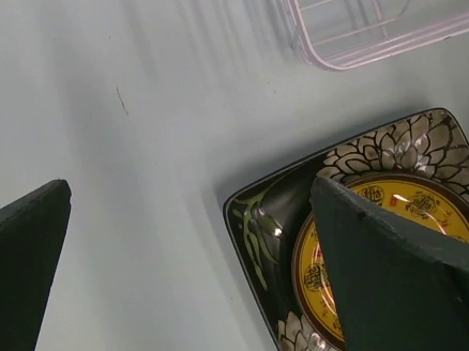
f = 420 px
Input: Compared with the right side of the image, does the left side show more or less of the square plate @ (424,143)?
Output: less
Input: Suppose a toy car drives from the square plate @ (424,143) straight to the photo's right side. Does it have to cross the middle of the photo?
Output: no
